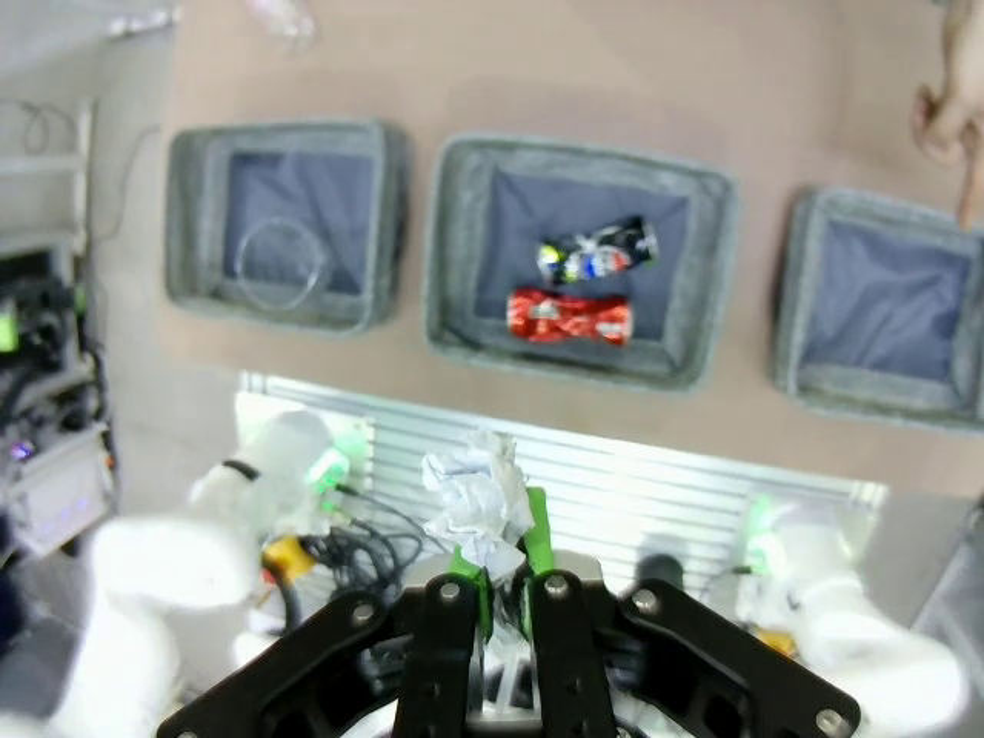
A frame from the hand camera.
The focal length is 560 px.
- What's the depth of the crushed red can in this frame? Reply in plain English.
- Measured from the camera, the crushed red can is 55.7 cm away.
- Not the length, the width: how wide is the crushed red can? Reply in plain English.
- The real width of the crushed red can is roughly 4.2 cm.
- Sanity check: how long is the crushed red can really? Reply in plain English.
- Physically, the crushed red can is about 12.2 cm in length.
